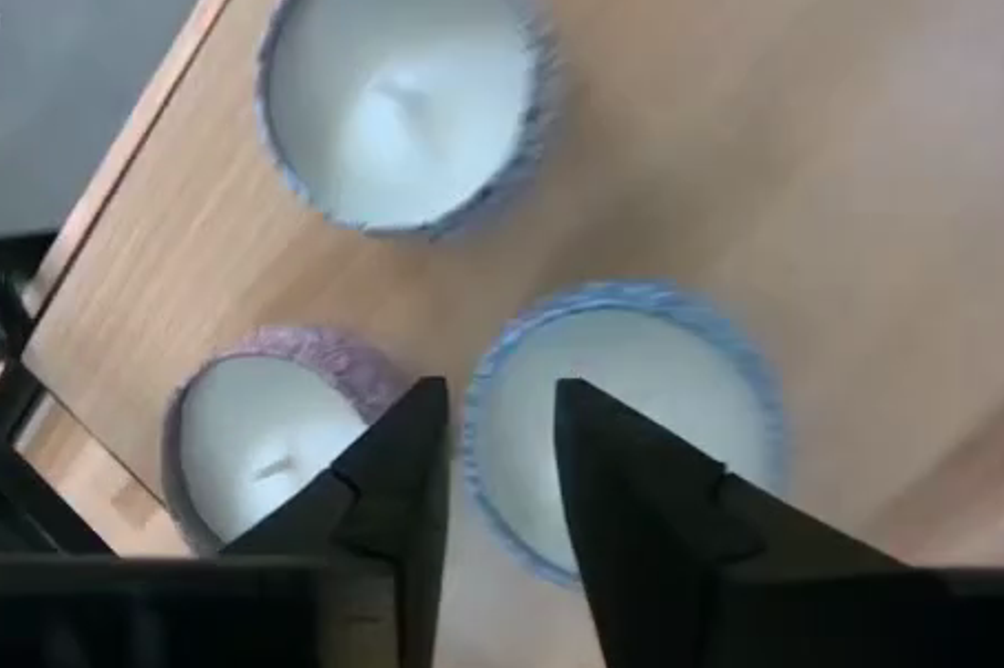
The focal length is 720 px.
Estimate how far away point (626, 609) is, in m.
0.078
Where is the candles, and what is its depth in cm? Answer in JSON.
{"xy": [396, 82], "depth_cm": 14.4}
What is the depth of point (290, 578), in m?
0.035
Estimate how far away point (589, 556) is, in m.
0.089
